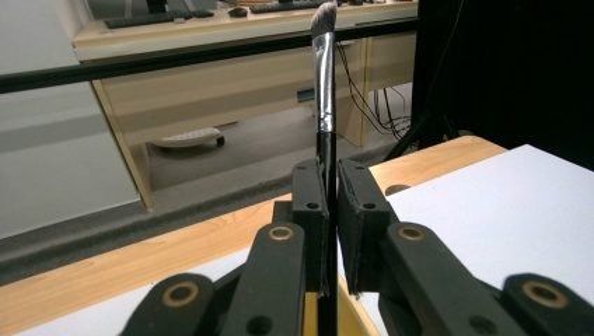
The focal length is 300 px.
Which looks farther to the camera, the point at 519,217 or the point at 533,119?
the point at 533,119

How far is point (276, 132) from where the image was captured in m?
2.047

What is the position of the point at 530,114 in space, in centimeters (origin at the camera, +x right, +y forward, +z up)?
(97.6, 125.3, 22.2)

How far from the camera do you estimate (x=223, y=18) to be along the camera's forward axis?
1.253m

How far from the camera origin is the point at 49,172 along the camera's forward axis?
115.3 cm

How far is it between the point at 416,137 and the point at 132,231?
1376 mm

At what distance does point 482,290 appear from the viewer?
53 millimetres

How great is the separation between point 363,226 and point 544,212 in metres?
0.420

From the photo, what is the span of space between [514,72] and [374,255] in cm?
154.0

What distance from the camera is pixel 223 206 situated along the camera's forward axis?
4.674 feet

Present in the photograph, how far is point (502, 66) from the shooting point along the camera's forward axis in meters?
1.301

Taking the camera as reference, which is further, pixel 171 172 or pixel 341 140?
pixel 341 140

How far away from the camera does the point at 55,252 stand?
1214 millimetres

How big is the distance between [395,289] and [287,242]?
0.089 feet

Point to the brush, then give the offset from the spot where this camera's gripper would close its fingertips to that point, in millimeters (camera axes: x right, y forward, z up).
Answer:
(322, 77), offset (0, 4, 41)

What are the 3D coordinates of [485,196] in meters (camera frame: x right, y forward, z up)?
(0.256, 0.407, -0.040)

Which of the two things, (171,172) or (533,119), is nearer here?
(533,119)

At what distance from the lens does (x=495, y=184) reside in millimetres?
429
